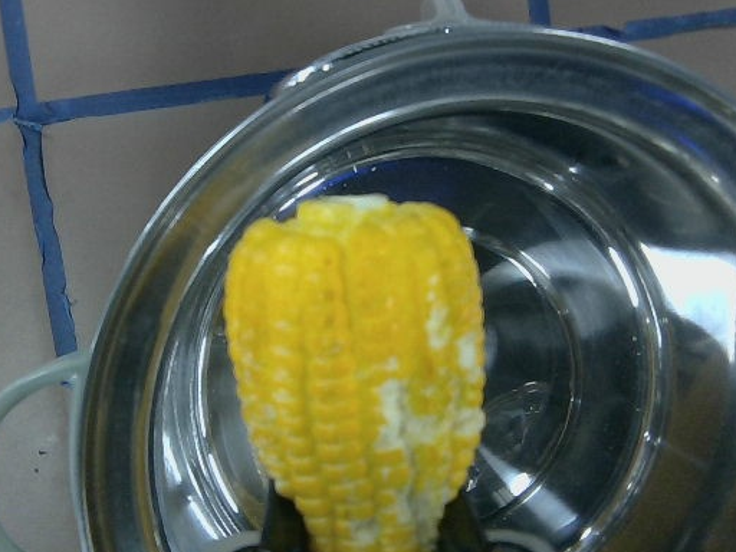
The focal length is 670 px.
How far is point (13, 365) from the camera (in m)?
0.310
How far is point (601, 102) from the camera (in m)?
0.194
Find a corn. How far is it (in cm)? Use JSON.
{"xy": [354, 316], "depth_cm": 11.8}
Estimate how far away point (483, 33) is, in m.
0.180
